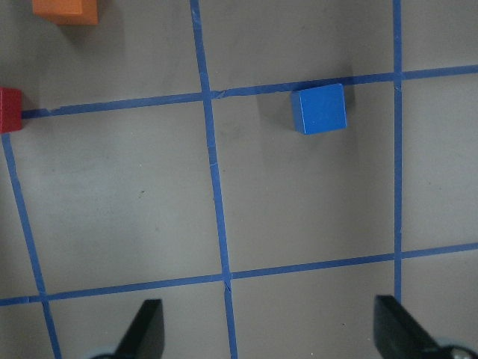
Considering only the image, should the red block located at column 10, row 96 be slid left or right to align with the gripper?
right
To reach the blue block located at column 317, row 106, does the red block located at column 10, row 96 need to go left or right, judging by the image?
right
